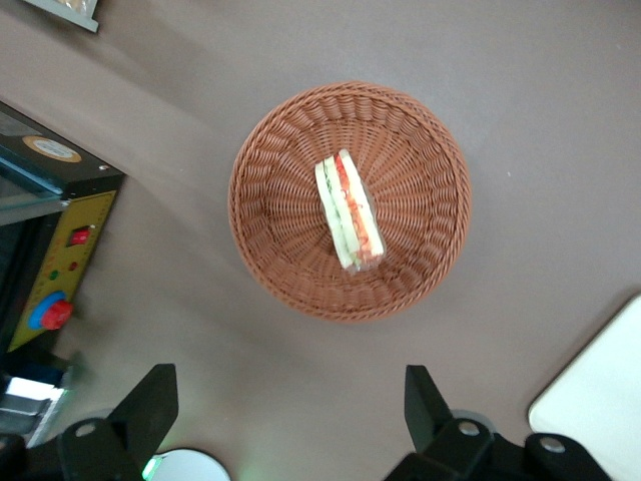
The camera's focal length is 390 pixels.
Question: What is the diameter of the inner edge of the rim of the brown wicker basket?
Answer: 10.7 inches

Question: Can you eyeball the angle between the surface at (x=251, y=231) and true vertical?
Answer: 29 deg

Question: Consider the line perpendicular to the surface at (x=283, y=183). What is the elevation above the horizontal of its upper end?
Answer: 85 deg

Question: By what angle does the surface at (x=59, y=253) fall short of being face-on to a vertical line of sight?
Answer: 90 deg

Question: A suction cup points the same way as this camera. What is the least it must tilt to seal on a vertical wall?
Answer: 75 deg

